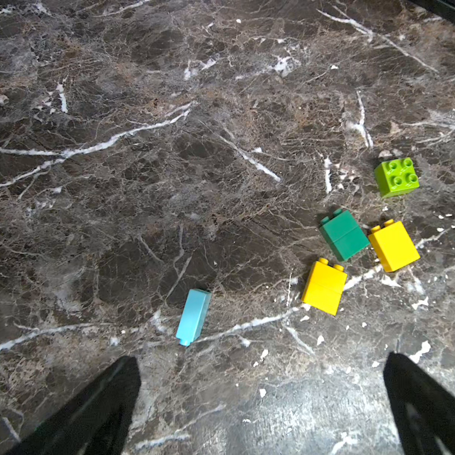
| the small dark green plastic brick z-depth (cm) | 25.3 |
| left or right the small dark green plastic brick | right |
